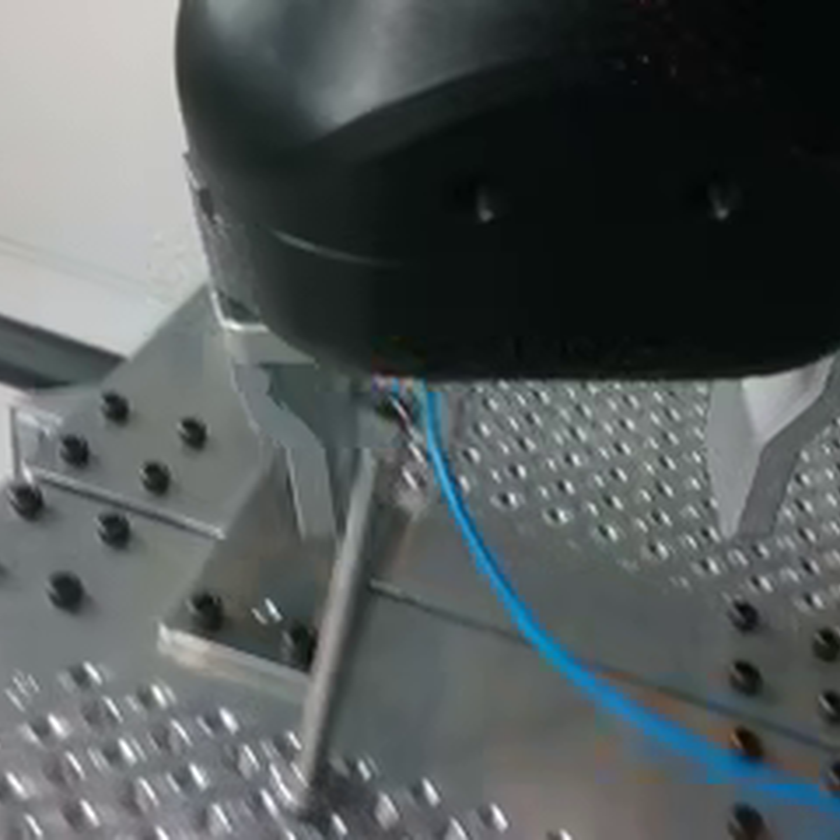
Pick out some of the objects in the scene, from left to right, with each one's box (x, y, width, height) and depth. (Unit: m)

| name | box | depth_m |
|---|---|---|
| black bolt | [10, 483, 36, 35] | 0.350 |
| black bolt | [49, 574, 35, 38] | 0.321 |
| black bolt | [98, 511, 32, 35] | 0.344 |
| black bolt | [102, 392, 28, 32] | 0.393 |
| black bolt | [140, 462, 32, 35] | 0.367 |
| black bolt | [189, 592, 35, 42] | 0.320 |
| black bolt | [284, 623, 34, 45] | 0.320 |
| metal rod | [290, 448, 88, 364] | 0.266 |
| black bolt | [728, 662, 35, 34] | 0.356 |
| black bolt | [728, 598, 32, 36] | 0.387 |
| black bolt | [728, 728, 38, 35] | 0.336 |

